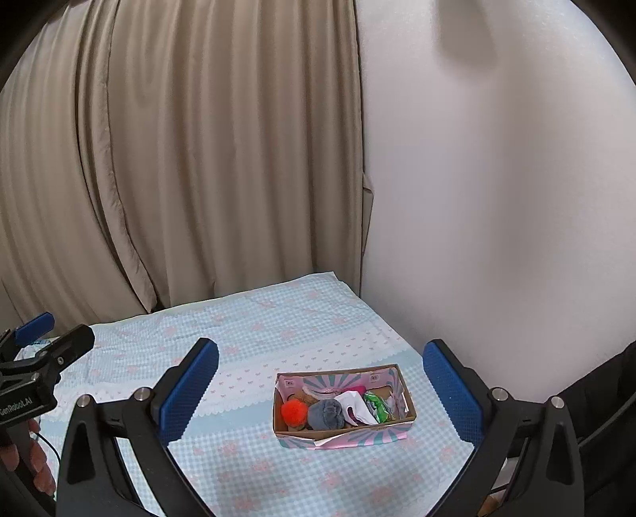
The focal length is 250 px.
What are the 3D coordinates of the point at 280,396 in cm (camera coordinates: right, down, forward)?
(-9.4, 31.8, 54.4)

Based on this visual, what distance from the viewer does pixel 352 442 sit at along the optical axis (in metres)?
0.460

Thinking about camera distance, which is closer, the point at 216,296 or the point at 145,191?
the point at 145,191

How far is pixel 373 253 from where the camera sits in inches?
44.56

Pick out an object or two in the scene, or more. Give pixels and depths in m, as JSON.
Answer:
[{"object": "bed", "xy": [254, 342], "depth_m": 0.803}, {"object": "cardboard box", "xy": [342, 436], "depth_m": 0.435}]

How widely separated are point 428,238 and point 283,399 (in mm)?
681

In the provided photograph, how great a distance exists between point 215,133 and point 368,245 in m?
0.840

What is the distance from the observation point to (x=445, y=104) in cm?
52.5

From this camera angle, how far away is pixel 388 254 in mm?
1017

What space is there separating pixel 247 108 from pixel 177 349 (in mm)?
929

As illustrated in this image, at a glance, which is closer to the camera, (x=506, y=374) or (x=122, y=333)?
(x=506, y=374)

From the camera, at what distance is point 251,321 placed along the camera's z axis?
0.887m

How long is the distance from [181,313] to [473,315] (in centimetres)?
107.5

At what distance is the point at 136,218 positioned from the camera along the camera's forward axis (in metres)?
0.819

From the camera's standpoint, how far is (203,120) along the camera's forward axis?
712mm

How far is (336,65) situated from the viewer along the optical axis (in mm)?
733

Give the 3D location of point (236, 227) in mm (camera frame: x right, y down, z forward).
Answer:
(-358, -180, 1020)

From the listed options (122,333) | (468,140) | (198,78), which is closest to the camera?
(468,140)
